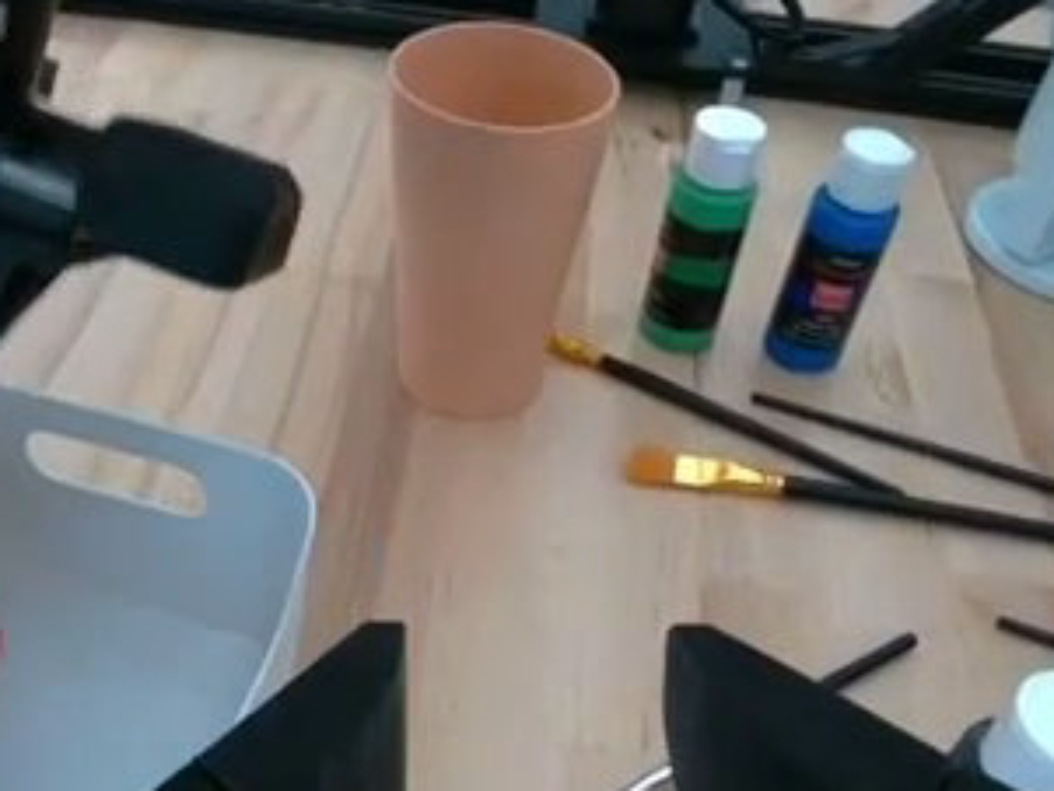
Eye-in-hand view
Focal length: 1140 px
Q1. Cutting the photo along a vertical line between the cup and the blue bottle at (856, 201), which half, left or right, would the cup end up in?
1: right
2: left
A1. 2

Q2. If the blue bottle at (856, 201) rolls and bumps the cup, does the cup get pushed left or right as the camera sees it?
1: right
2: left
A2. 2

